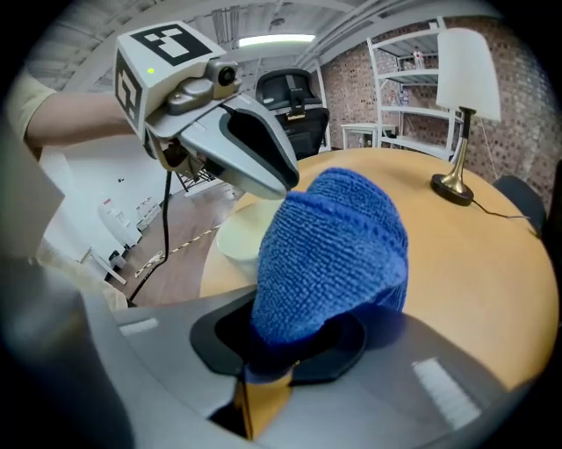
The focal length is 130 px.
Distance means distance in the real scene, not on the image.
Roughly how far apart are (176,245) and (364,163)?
7.658 feet

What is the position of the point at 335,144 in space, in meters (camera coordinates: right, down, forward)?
(1.425, -2.081, 3.172)

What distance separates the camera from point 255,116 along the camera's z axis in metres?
0.108

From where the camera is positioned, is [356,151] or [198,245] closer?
[356,151]

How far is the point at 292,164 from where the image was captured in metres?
0.126

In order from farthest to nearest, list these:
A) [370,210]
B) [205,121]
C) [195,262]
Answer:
[195,262] > [205,121] > [370,210]

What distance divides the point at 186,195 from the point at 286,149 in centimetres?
422.5

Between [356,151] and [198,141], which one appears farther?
[356,151]

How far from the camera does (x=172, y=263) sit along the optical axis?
1381mm

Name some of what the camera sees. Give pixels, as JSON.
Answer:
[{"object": "bunched blue terry cloth", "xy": [334, 255]}]

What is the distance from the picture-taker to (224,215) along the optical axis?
1.986m

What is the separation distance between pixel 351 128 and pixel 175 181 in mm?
4744

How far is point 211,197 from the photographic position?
8.801ft

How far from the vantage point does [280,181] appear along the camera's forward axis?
0.113 meters

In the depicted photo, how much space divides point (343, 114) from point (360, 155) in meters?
3.062

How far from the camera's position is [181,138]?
72 millimetres

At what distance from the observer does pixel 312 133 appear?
2.317ft

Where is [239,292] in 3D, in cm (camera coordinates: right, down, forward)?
(-3.0, 5.0, 8.3)
